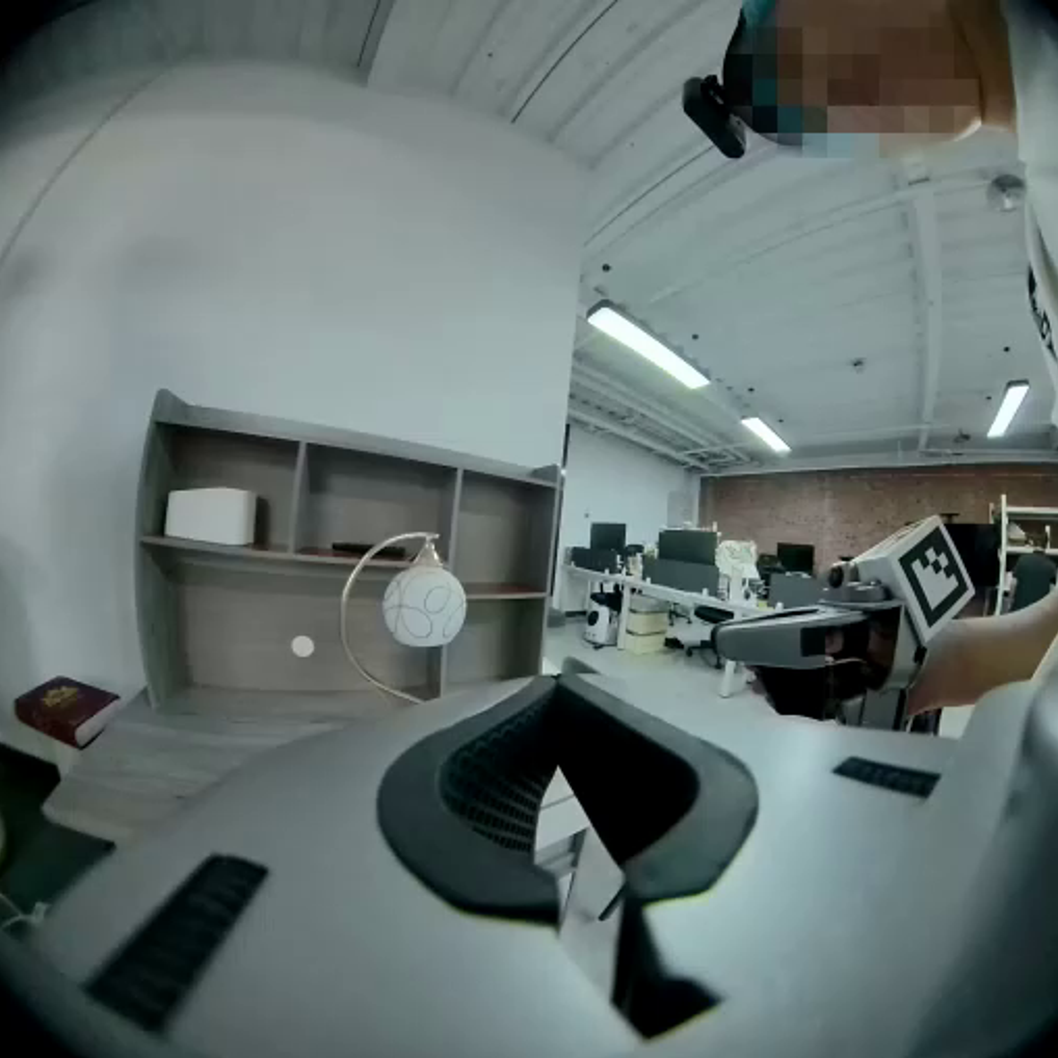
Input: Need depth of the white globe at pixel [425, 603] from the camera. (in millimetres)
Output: It's roughly 448 mm from the lens.
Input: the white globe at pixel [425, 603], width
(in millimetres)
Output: It measures about 126 mm.
